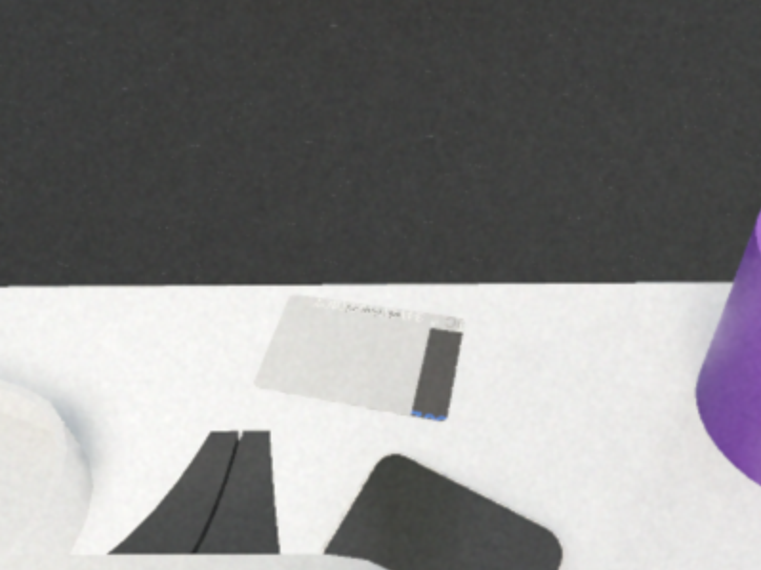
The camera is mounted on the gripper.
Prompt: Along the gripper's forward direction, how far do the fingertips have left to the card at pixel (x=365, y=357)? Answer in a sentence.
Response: Moving straight along its axis, the tool tip reaches the level of the card at pixel (x=365, y=357) after 18.7 cm.

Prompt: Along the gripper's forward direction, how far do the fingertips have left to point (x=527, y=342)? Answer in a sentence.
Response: Moving straight along its axis, the tool tip reaches the level of point (x=527, y=342) after 18.3 cm.

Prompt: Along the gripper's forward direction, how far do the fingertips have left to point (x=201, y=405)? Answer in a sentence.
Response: Moving straight along its axis, the tool tip reaches the level of point (x=201, y=405) after 17.8 cm.

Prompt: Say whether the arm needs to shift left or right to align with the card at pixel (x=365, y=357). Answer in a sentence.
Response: To bring the tool in line with the card at pixel (x=365, y=357), nudge it right.

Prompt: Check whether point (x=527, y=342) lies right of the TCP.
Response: yes

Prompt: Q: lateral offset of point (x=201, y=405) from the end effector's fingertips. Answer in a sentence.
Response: For the fingers to line up with point (x=201, y=405), the hand should shift 4.0 cm left.

